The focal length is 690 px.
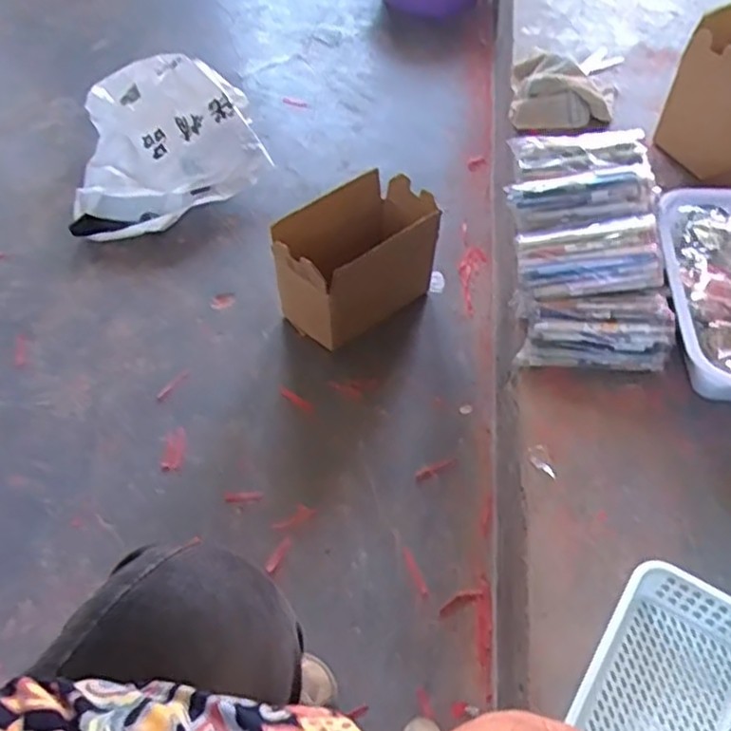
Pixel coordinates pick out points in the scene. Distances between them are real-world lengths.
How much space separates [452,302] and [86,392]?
559 millimetres

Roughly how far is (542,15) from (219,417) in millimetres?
884

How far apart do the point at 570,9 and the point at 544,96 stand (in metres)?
0.356

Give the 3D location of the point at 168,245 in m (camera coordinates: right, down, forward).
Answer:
(-0.325, -0.198, 1.132)

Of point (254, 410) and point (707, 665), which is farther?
point (254, 410)

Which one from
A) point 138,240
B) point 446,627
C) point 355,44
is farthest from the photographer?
point 355,44

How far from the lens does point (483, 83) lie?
1.451 meters

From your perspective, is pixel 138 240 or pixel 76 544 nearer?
pixel 76 544

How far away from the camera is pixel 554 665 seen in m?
0.591

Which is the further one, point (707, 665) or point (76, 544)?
point (76, 544)

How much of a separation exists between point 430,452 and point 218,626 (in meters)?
0.602

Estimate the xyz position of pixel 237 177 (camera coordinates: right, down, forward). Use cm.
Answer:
(-21.1, -31.2, 113.8)

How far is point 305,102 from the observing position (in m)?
1.305

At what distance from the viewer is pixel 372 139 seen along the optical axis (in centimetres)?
135.5

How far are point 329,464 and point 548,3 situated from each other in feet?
2.997

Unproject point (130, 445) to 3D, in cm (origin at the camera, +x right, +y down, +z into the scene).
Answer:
(-32.2, 11.0, 94.3)

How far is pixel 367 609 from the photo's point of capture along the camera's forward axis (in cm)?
80.3

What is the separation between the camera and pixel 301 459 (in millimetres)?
915

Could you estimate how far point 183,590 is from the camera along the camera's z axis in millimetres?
361

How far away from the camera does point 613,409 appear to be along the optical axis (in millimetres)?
745

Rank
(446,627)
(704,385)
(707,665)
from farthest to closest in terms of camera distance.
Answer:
(446,627)
(704,385)
(707,665)

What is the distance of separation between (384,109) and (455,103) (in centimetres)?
18.1

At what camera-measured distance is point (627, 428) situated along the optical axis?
0.728m
